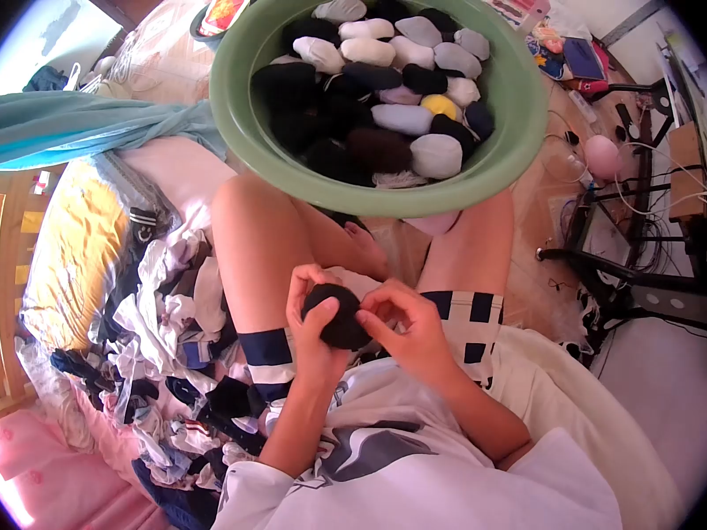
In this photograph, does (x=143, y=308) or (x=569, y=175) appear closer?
(x=143, y=308)

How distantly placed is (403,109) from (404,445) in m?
0.459

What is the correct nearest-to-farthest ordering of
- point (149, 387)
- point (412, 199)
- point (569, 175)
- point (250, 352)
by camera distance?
point (412, 199)
point (250, 352)
point (149, 387)
point (569, 175)

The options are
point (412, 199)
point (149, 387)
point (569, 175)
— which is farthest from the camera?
point (569, 175)

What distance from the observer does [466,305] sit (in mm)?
387

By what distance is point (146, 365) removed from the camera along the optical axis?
0.498 metres

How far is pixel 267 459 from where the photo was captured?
0.981 ft

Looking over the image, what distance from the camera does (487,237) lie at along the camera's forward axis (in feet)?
1.312

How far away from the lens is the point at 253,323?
0.377 m

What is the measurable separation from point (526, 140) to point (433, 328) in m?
0.259

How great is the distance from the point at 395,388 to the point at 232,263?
0.300m

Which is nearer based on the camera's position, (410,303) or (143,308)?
(410,303)

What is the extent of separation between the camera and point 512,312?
0.901 meters

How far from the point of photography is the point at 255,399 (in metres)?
0.431

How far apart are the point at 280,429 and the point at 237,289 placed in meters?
0.212

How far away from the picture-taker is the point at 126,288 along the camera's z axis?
419mm

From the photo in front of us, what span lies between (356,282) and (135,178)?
57.5 cm

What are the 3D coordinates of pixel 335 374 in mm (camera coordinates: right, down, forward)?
(-21, 126, 294)

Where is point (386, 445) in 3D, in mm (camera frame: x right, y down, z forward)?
(40, 212, 268)

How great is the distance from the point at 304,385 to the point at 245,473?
17.8 cm

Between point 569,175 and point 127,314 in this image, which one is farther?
point 569,175

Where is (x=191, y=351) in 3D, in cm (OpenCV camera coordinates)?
(-30.7, 16.3, 43.1)

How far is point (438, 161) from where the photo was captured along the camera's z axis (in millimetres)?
326
